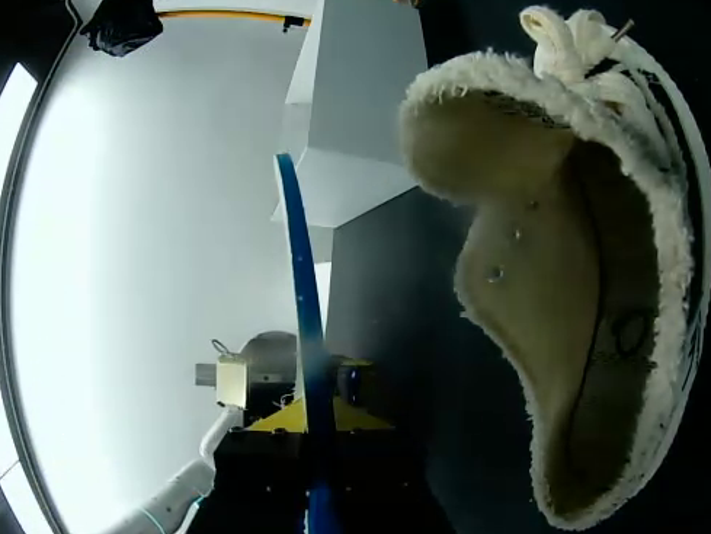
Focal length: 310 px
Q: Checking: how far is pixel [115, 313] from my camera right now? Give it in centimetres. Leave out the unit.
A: 110.0
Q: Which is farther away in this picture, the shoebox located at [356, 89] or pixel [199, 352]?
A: pixel [199, 352]
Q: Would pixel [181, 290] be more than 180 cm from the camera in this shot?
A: No.
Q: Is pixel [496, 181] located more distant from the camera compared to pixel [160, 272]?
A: No.
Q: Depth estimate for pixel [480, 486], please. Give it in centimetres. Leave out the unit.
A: 18.8
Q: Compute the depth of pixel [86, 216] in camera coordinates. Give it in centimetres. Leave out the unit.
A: 103.6
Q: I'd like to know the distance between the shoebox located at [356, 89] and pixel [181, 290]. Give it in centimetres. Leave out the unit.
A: 128.3
